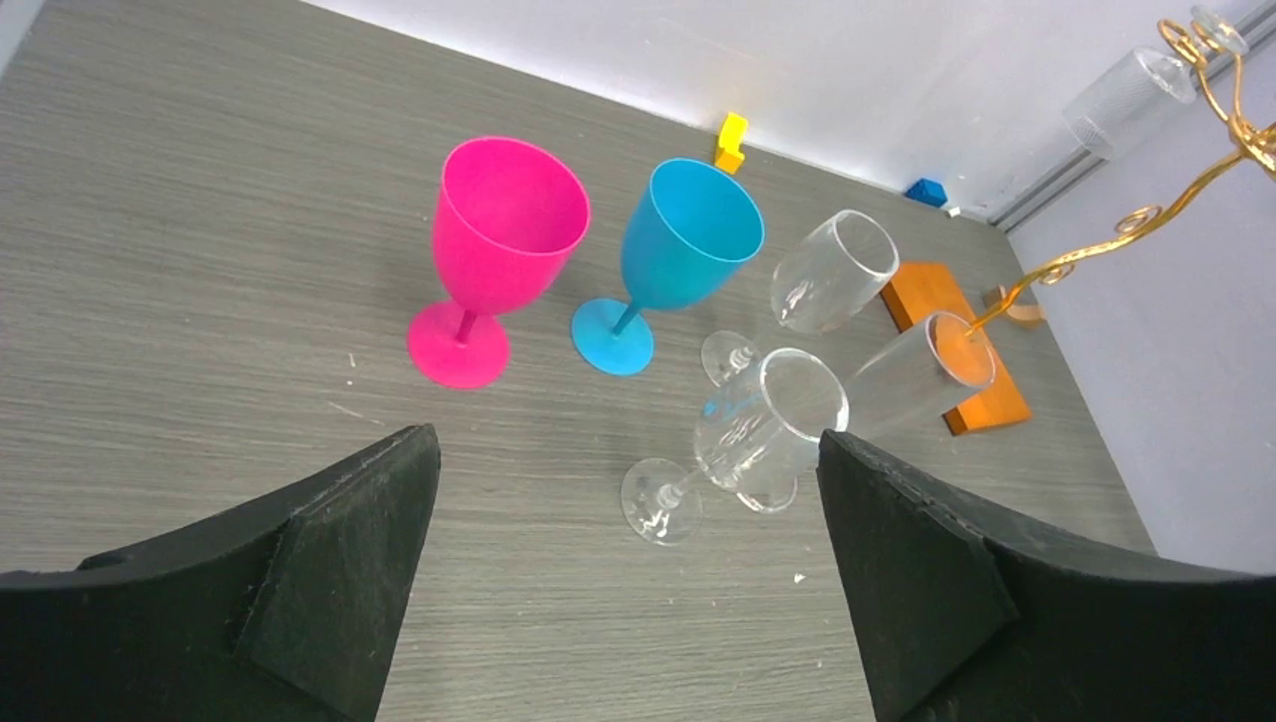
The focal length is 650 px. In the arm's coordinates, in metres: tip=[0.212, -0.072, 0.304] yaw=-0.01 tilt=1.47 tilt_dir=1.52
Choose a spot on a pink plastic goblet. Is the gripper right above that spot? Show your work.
Pink plastic goblet: pixel (512, 214)
Where the gripper would land: (419, 655)
Error right in the picture ≈ -0.004 m
Error up in the picture ≈ 0.243 m
Picture right, in the arm's axes = (cos(yaw), sin(yaw)) = (cos(-0.01), sin(-0.01)) = (1.000, -0.010)
Picture up, in the arm's axes = (-sin(yaw), cos(yaw)) = (0.010, 1.000)
Move = error right * picture right + error up * picture up = -0.004 * (1.000, -0.010) + 0.243 * (0.010, 1.000) = (-0.002, 0.243) m
Goal = tip + move = (0.212, -0.072) + (-0.002, 0.243) = (0.210, 0.171) m
Distance to move = sqrt((-0.002)^2 + 0.243^2) = 0.243 m
Lined up (within 0.02 m)? 0.243 >= 0.02, so no
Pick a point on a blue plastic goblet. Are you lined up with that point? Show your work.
Blue plastic goblet: pixel (710, 224)
Where the gripper would land: (419, 655)
Error right in the picture ≈ 0.132 m
Error up in the picture ≈ 0.273 m
Picture right, in the arm's axes = (cos(yaw), sin(yaw)) = (cos(-0.01), sin(-0.01)) = (1.000, -0.010)
Picture up, in the arm's axes = (-sin(yaw), cos(yaw)) = (0.010, 1.000)
Move = error right * picture right + error up * picture up = 0.132 * (1.000, -0.010) + 0.273 * (0.010, 1.000) = (0.135, 0.272) m
Goal = tip + move = (0.212, -0.072) + (0.135, 0.272) = (0.347, 0.200) m
Distance to move = sqrt(0.135^2 + 0.272^2) = 0.304 m
Lined up (within 0.02 m)? 0.304 >= 0.02, so no
